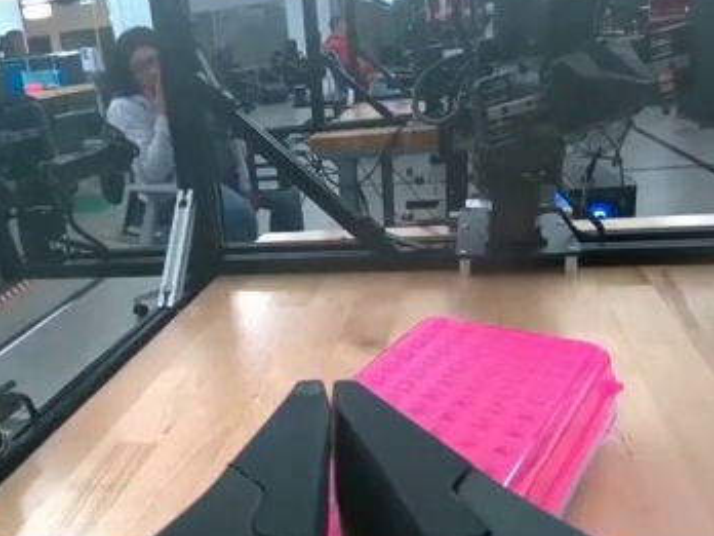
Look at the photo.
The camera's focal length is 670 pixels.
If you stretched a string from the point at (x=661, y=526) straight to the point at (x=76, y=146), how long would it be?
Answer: about 78.3 centimeters
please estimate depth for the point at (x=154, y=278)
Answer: about 81.9 centimeters
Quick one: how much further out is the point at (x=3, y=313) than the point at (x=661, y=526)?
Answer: about 276.9 centimeters
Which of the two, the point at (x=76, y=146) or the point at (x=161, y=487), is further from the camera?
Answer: the point at (x=76, y=146)
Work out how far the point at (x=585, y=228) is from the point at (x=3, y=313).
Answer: about 309.9 centimeters
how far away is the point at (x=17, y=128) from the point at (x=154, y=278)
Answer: about 24.1 centimeters
